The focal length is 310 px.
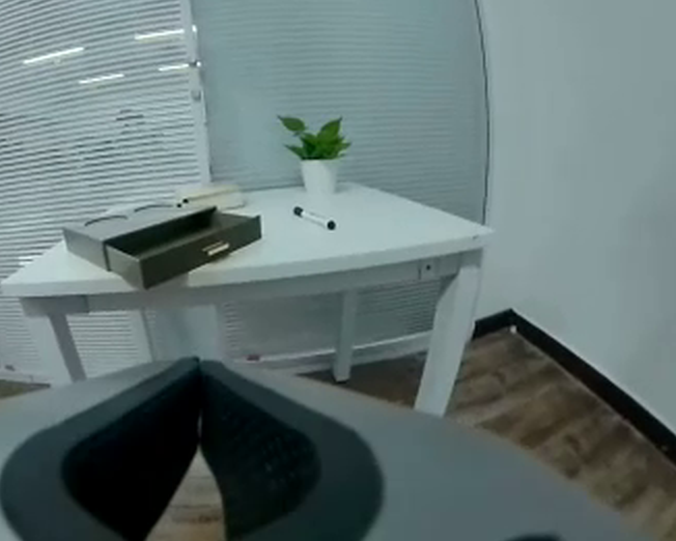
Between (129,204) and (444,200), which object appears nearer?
(129,204)

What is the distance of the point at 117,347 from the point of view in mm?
945

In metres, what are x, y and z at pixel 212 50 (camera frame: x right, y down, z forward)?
(-0.336, -0.672, 0.751)

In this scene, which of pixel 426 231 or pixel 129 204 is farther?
pixel 129 204

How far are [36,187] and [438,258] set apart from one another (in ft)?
3.811

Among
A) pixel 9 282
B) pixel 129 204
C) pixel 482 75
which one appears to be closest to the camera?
pixel 9 282

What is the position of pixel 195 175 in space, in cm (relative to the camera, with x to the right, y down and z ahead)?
(-43.3, -29.8, 87.6)

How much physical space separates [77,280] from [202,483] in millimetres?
806

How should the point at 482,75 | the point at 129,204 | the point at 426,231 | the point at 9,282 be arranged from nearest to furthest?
the point at 9,282, the point at 426,231, the point at 129,204, the point at 482,75

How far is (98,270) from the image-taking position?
36.1 centimetres

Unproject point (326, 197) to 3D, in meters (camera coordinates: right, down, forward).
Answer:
(-0.024, -0.186, 0.816)

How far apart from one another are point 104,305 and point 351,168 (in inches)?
35.30

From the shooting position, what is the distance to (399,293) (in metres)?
1.308

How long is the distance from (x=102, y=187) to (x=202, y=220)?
1.864 ft

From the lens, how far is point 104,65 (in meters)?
0.625

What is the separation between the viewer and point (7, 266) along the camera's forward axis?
0.718m

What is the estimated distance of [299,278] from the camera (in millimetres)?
456

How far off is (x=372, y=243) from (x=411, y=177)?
30.10 inches

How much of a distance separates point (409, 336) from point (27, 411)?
4.750 ft

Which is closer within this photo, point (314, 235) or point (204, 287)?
point (204, 287)

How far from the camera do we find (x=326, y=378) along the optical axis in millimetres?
1271

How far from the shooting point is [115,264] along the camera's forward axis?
0.347 metres

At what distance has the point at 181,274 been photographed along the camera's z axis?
0.378 metres
